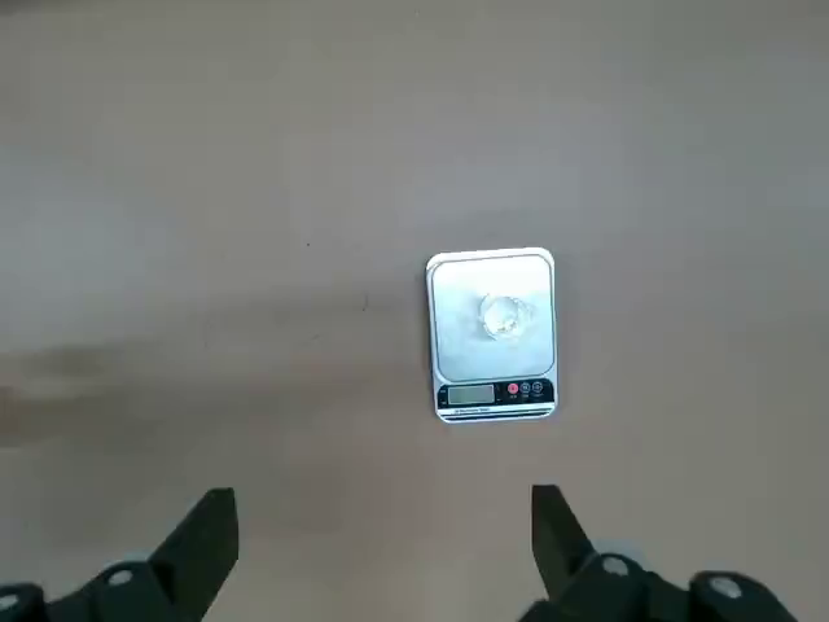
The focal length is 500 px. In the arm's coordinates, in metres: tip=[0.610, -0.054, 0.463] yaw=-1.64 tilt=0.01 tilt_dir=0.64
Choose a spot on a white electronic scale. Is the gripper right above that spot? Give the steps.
White electronic scale: pixel (490, 388)
Going straight down, the gripper lands at: (412, 317)
Error right in the image ≈ 0.091 m
Error up in the image ≈ -0.081 m
Image right, in the arm's axes = (cos(yaw), sin(yaw)) = (cos(-1.64), sin(-1.64)) = (-0.069, -0.998)
Image up, in the arm's axes = (-sin(yaw), cos(yaw)) = (0.998, -0.069)
Move = error right * image right + error up * image up = 0.091 * (-0.069, -0.998) + (-0.081) * (0.998, -0.069) = (-0.087, -0.085) m
Target = tip + move = (0.610, -0.054) + (-0.087, -0.085) = (0.523, -0.139) m
Length of the move = sqrt((-0.087)^2 + (-0.085)^2) = 0.122 m
Lined up (within 0.02 m)? 0.122 >= 0.02, so no
